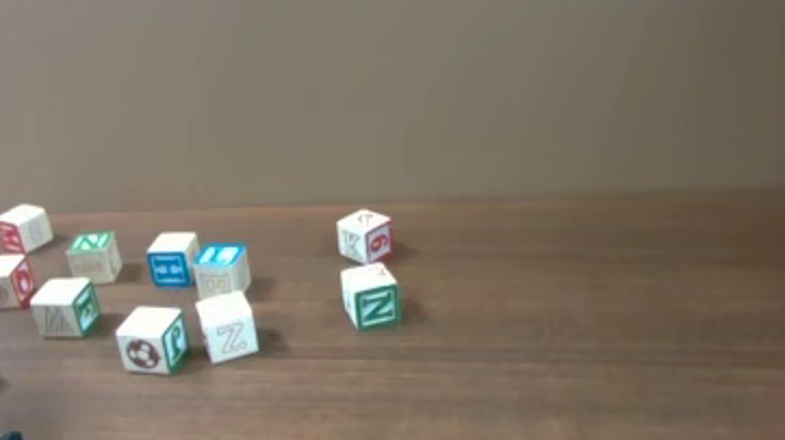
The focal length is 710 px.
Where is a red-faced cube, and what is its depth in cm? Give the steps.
Position in the image: (363, 230)
Endpoints: (338, 240), (392, 234)
Size in the image = √((392 - 338)² + (240 - 234)²) = 54 px
True size ≈ 4.1 cm
Depth = focal length × true size / size in the image = 710 × 4.1 / 54 = 53.9 cm
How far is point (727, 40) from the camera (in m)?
0.557
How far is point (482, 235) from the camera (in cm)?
56.2
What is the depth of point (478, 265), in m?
0.519
